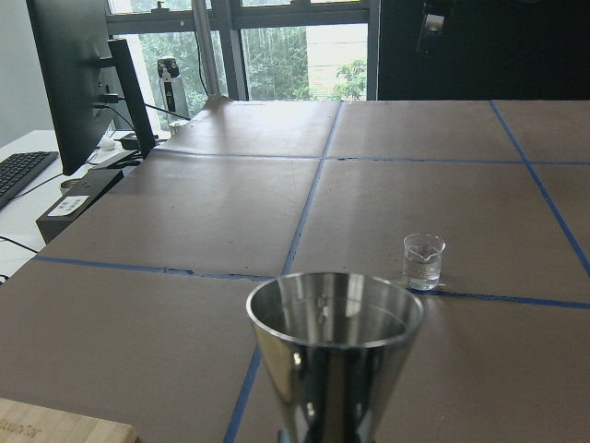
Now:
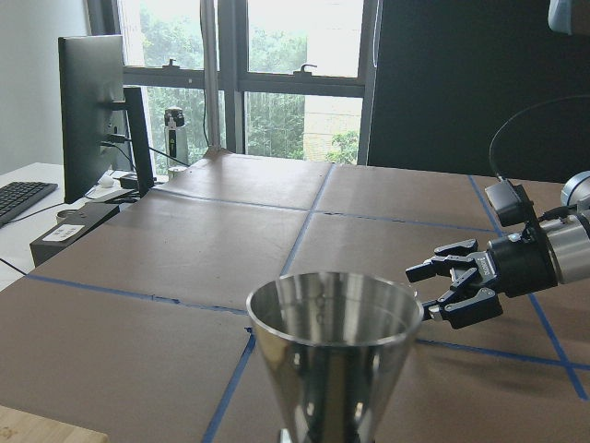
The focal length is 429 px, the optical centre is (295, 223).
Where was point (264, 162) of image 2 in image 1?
[268, 108]
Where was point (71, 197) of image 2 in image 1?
[69, 167]
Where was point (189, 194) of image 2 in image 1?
[193, 151]
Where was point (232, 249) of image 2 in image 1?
[243, 209]
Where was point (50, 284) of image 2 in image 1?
[59, 265]
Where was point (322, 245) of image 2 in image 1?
[337, 195]
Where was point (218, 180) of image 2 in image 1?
[222, 132]
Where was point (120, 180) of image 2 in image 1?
[121, 141]
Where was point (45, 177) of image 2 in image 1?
[46, 146]
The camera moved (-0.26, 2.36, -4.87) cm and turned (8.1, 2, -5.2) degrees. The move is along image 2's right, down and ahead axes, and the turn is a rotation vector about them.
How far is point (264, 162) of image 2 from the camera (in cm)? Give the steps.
In image 1: (268, 108)
Lens distortion: small
With the camera's turn undone = (268, 108) rotated by (-8.1, -2, 5.2) degrees = (261, 168)
Disparity in y = 168 - 162 = 6 px, too small to triangulate
Depth by eye ≈ 130.5 cm
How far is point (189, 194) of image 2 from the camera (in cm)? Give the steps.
In image 1: (193, 151)
Lens distortion: small
With the camera's turn undone = (193, 151) rotated by (-8.1, -2, 5.2) degrees = (183, 202)
Disparity in y = 202 - 194 = 8 px, too small to triangulate
Depth by eye ≈ 104.2 cm
